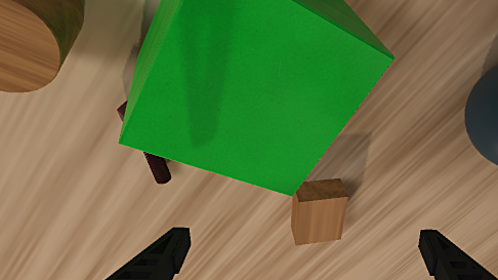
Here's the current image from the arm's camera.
How far forward until the jaws are level with the cylinder located at <25, 25>, in cm? Number only. 1.3
Left or right of the gripper: the cylinder located at <25, 25>? left
what's the side-to-side gap from the fingers to the block located at <318, 212>
In cm, please. Number only. Positive means left. -0.7
What's the approach-axis offset to the block located at <318, 212> from the fingertips, in cm? Number only. 8.6
camera view, up or down, to get the fingers pointed at the cylinder located at <25, 25> up
